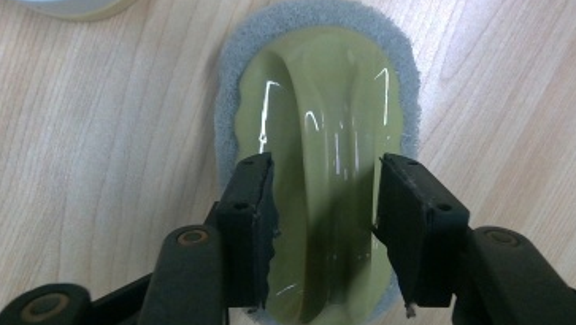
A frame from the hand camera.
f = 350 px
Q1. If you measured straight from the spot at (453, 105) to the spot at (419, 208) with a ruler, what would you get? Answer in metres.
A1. 0.098 m

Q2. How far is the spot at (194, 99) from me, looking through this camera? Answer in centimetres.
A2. 14.9 cm

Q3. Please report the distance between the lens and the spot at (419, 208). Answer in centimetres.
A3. 7.6 cm

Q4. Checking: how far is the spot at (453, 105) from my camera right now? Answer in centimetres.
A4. 15.5 cm

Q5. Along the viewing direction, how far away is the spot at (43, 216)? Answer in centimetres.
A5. 15.3 cm

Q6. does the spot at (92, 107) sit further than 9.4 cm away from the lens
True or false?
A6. true

